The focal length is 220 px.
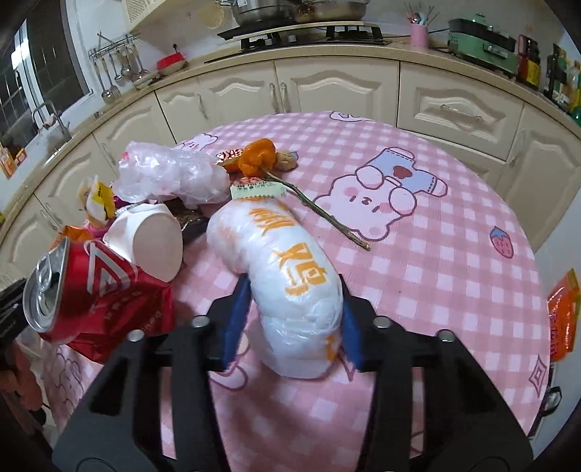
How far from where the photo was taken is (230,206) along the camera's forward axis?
0.447ft

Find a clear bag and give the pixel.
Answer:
(171,178)

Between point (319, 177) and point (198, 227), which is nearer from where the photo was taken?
point (198, 227)

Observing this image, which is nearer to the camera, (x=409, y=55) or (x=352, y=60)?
(x=409, y=55)

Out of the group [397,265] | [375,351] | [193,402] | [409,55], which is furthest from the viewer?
[409,55]

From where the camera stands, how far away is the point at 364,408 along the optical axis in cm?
8.2

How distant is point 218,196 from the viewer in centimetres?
18.1

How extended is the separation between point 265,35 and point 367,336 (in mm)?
1113

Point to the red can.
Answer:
(91, 294)

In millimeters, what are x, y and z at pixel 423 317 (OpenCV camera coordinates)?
(79, 56, 110)

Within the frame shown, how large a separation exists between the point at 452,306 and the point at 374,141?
198mm

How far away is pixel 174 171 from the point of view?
155 millimetres

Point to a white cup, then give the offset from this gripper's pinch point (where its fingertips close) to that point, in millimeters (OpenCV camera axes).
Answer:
(151,243), offset (-96, -23, 1)

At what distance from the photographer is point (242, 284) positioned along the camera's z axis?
106mm

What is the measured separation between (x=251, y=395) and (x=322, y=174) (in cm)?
19.0

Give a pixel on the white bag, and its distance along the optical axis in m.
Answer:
[283,280], 0.096 m

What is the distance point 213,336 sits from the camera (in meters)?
0.072

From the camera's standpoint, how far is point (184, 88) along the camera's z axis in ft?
2.754

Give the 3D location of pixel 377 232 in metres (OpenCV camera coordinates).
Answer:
(0.062, 0.006, 0.156)

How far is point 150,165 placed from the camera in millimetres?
152

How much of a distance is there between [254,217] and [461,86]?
26.16 inches

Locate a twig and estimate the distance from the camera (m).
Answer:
(319, 212), 0.176 m

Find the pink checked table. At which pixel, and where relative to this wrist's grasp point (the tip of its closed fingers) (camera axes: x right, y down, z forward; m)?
[453,276], offset (0.109, -0.001, -0.008)
